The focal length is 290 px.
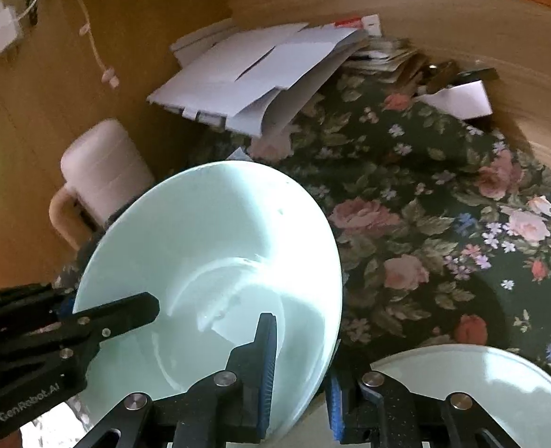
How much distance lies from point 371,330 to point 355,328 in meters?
0.01

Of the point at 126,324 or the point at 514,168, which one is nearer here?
the point at 126,324

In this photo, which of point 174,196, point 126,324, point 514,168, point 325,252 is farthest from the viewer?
point 514,168

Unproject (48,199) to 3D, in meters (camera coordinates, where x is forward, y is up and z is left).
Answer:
(0.259, 0.036, 0.262)

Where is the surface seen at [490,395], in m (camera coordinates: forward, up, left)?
(0.105, -0.092, -0.118)

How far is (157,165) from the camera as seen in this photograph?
1.119 feet

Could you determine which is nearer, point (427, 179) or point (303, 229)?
point (303, 229)

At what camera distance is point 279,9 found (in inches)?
12.52

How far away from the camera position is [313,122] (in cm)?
25.0

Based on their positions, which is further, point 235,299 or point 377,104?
point 377,104

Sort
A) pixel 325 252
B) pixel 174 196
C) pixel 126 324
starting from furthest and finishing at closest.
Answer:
pixel 174 196 > pixel 126 324 > pixel 325 252

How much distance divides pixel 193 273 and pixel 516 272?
9.34 inches

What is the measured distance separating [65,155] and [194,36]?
23.0cm

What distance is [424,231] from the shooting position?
0.724 feet

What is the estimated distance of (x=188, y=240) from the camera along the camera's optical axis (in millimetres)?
165

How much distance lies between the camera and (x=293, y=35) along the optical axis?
0.780 feet

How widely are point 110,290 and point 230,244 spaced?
0.254ft

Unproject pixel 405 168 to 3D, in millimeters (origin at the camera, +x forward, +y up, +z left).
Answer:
(266, 58, -128)

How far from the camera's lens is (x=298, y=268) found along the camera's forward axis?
0.13m

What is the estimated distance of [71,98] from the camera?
0.24m

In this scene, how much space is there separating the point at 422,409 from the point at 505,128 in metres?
0.33

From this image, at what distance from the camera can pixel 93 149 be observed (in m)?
0.23

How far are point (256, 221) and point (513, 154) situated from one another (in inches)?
9.75
